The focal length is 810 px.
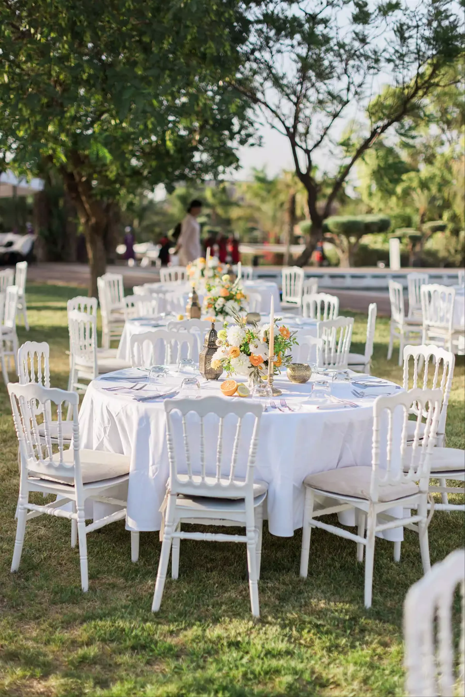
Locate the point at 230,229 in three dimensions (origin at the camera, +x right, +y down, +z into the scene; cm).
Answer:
(-12, -694, 4719)

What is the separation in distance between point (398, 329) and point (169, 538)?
8.88 m

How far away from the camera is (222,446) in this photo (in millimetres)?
3777

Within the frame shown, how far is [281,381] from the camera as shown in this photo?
4.68 metres

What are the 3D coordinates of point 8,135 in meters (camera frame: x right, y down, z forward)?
(-2.50, -2.38, 9.01)

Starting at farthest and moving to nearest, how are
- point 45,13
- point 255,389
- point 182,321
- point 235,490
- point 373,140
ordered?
point 373,140 → point 45,13 → point 182,321 → point 255,389 → point 235,490

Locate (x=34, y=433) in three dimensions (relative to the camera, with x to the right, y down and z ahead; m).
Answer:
(-0.95, 0.41, 3.87)

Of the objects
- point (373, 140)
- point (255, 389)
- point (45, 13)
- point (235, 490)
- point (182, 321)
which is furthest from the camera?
point (373, 140)

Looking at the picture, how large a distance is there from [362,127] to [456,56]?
278 cm

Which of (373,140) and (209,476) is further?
(373,140)

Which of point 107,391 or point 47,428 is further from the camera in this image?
point 107,391

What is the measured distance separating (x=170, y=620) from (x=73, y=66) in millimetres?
7107

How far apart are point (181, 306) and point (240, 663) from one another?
22.4 feet

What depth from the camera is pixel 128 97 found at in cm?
786

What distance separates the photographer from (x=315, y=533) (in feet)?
15.3

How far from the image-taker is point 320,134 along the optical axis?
1348 centimetres

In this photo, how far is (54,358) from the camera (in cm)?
1028

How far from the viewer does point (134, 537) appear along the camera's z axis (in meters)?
4.17

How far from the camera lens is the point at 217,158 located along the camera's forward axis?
12688 millimetres

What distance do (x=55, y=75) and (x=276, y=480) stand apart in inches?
282

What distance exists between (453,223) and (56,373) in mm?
28151

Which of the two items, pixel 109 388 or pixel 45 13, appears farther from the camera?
pixel 45 13

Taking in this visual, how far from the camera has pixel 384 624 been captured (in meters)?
3.55
